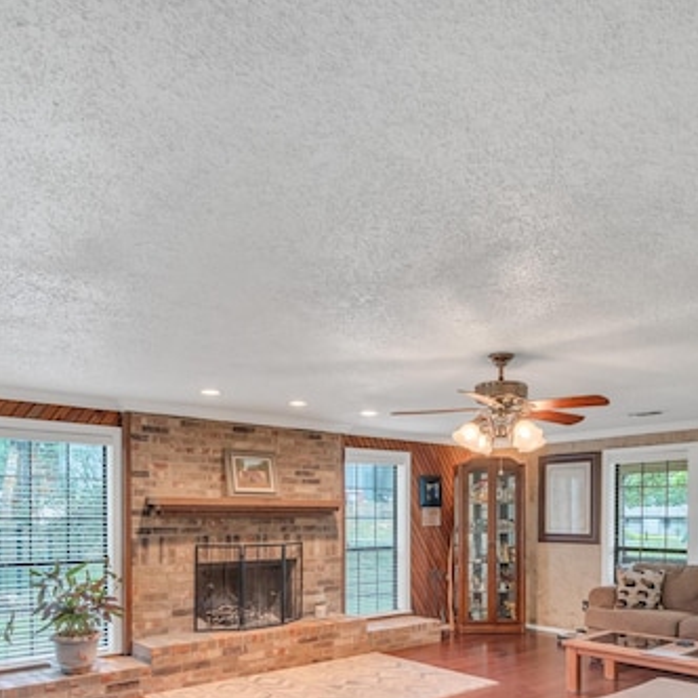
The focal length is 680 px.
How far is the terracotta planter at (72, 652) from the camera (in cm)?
505.5
